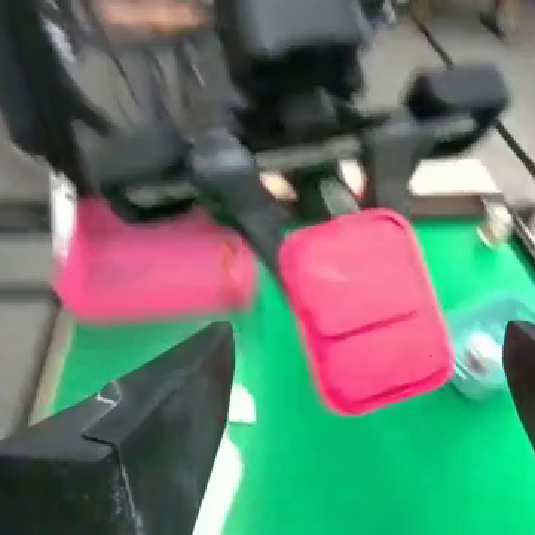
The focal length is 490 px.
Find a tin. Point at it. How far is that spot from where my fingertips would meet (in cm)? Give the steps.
Where the fingertips would meet: at (381, 346), depth: about 10.9 cm
Tin: at (367, 303), depth: about 16.5 cm
Ahead = object depth - fingertip depth = 16.5 - 10.9 = 5.6 cm
Right of the fingertips: about 0.1 cm
Down from the fingertips: about -0.5 cm
Distance = sqrt(ahead^2 + right^2 + down^2) = sqrt(5.6^2 + 0.1^2 + (-0.5)^2) = 5.6 cm
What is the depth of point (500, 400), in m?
0.627
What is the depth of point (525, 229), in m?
0.883
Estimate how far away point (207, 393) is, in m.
0.086
